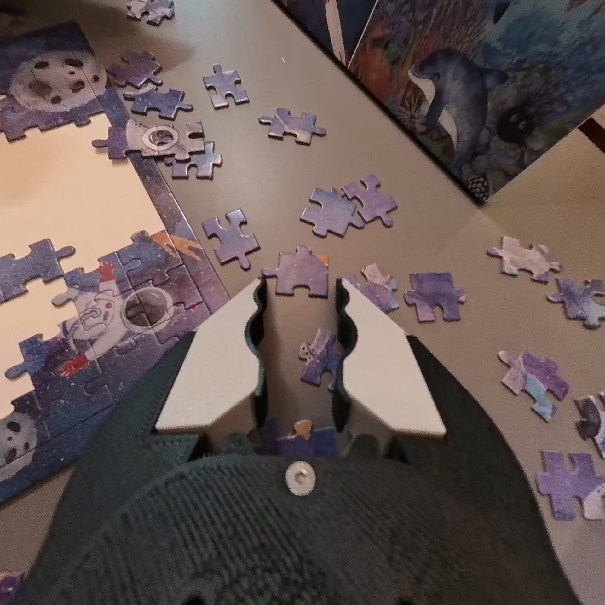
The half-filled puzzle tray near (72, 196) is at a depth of 16.2 centimeters.
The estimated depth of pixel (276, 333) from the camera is 14.8 centimeters.
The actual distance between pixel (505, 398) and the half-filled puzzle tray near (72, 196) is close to 29.1 centimeters.
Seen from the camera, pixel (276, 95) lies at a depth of 19.6 centimeters.
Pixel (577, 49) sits 12.5 centimeters from the camera.
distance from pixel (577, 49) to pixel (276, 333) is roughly 20.9 centimeters
